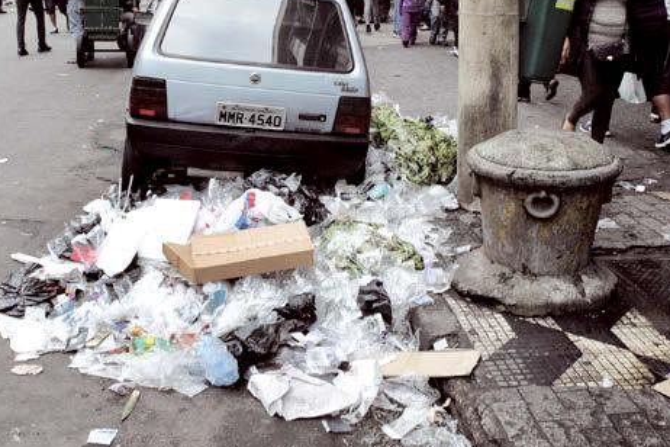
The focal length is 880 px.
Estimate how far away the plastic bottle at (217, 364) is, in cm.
382.8
